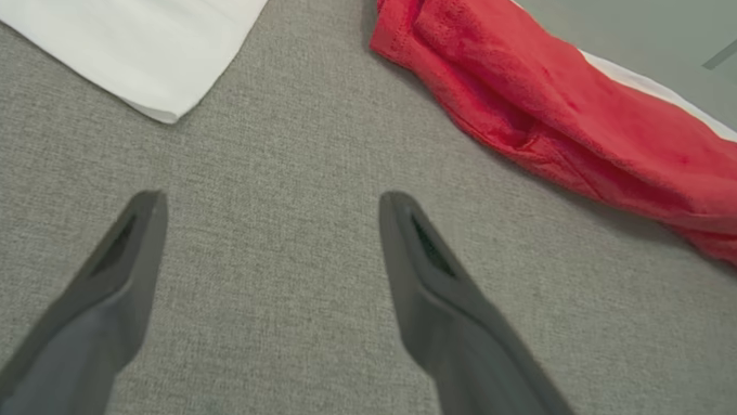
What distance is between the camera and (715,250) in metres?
0.34

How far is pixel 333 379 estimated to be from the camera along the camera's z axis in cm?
19.2

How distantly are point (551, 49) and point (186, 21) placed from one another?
20.0 cm

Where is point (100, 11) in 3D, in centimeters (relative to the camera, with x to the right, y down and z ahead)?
(-11.0, -8.2, 20.0)

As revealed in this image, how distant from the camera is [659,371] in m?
0.28

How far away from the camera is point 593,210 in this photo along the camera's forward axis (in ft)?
1.00

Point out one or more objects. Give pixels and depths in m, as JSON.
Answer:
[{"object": "shorts", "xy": [592, 121], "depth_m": 0.294}]

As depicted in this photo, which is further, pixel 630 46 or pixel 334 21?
pixel 630 46

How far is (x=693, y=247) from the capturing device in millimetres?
339

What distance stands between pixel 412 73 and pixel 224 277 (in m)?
0.16

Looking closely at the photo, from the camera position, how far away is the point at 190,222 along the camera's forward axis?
0.18m

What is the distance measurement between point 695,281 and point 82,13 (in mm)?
338

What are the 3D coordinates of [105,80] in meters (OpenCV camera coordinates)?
(-0.100, -0.049, 0.187)

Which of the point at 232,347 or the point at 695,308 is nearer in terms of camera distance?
the point at 232,347

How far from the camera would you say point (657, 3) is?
0.86 metres

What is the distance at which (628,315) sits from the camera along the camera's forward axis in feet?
0.93

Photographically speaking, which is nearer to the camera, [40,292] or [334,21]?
[40,292]
